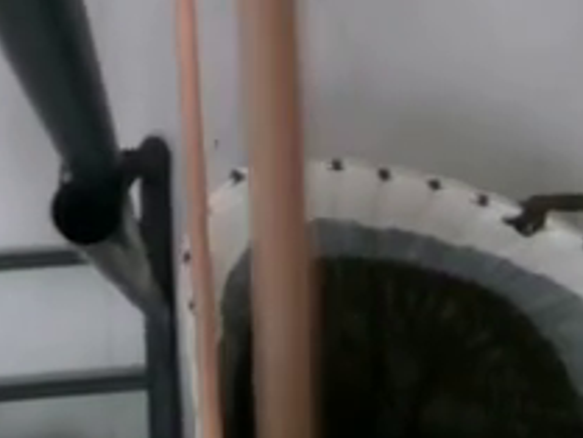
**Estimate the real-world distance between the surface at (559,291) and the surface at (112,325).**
around 19.0 in

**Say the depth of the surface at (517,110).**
around 44.3 in

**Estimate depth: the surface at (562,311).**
around 32.7 in

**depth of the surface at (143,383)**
around 39.9 in

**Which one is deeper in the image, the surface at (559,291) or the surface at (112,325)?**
the surface at (112,325)

